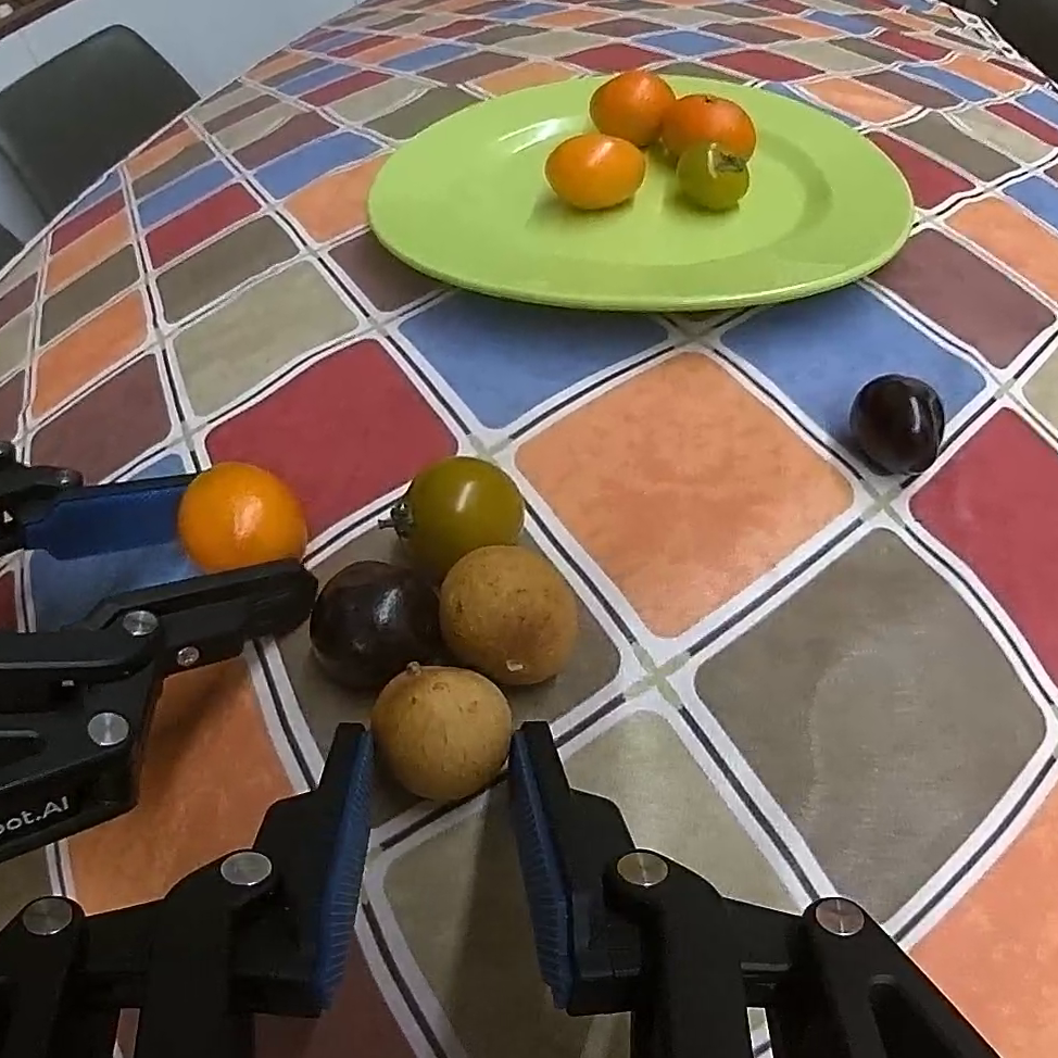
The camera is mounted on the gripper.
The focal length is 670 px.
I'm curious how wide the brown fruit at pixel [506, 609] is. Answer in m. Round it. Reply in plain English.

The span of the brown fruit at pixel [506, 609] from edge to edge is 0.03 m.

Roughly how far is the brown fruit at pixel [506, 609] from the orange at pixel [241, 516] in the actual scene? Answer in m. Round it. Reply in plain English.

distance from the brown fruit at pixel [506, 609] to the orange at pixel [241, 516] is roughly 0.07 m

which one is more distant the green plate or the orange at pixel [241, 516]
Reply in plain English.

Between the green plate and the orange at pixel [241, 516], the greater distance from the camera belongs to the green plate.

What's the depth of the green fruit at pixel [458, 506] in this frame? Answer in m. Round it. Reply in plain English.

The green fruit at pixel [458, 506] sits 0.14 m from the camera.

